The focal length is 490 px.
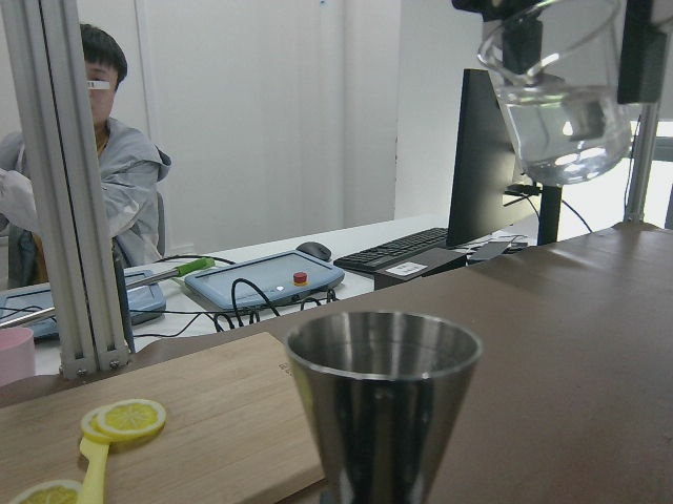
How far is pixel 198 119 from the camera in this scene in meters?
2.484

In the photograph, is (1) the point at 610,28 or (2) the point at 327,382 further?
(1) the point at 610,28

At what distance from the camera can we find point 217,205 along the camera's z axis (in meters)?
2.650

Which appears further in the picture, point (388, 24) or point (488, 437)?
point (388, 24)

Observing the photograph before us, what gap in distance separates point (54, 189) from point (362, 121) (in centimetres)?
213.3

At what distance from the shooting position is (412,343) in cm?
16.9

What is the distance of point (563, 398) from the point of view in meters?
0.496

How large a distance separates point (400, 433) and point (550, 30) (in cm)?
17.7

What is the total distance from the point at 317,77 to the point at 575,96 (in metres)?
2.555

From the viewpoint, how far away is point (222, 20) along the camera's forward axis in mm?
2427

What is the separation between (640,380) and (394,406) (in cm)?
51.8

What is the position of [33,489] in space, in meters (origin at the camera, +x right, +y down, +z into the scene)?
(-0.223, 0.173, 0.356)

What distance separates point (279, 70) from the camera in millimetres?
2655

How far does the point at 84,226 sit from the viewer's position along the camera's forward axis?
503 mm

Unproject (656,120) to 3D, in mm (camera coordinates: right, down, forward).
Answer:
(727, -307, 1107)

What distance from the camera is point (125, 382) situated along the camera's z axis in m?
0.504

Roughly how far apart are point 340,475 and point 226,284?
941mm

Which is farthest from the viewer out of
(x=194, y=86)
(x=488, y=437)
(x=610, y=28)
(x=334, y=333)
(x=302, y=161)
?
(x=302, y=161)

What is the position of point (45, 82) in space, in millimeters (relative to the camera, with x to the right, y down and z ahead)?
(-272, -161, 455)

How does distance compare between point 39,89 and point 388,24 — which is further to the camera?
point 388,24

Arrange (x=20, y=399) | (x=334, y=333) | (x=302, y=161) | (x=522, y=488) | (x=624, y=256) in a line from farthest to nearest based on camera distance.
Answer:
(x=302, y=161) > (x=624, y=256) > (x=20, y=399) > (x=522, y=488) > (x=334, y=333)

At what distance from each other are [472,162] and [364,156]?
165.6 cm

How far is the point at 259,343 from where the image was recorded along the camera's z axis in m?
0.584
